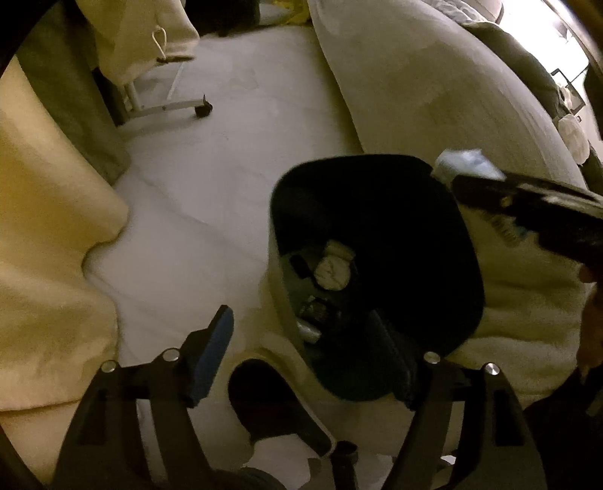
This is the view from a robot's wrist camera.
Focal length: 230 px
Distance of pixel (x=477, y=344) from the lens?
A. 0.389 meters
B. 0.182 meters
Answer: B.
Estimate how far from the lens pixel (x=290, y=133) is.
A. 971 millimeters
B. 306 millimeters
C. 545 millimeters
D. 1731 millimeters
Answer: C.
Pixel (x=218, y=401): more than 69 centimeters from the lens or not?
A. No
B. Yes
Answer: A.
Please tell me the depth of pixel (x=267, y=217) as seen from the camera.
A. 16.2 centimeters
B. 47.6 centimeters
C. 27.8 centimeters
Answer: B.
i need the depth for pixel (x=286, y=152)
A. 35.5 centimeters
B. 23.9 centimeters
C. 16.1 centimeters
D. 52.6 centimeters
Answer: D.
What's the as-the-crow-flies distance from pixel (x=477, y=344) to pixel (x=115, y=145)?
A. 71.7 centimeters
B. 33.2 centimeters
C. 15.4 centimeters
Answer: A.
